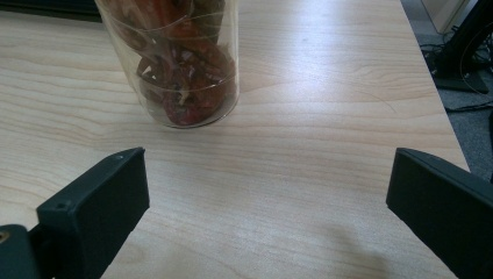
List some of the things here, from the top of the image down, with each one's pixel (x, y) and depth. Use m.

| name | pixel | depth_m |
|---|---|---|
| clear plastic jar | [179, 57] | 0.119 |
| black monitor stand | [455, 66] | 1.117 |
| black cable | [478, 107] | 1.065 |

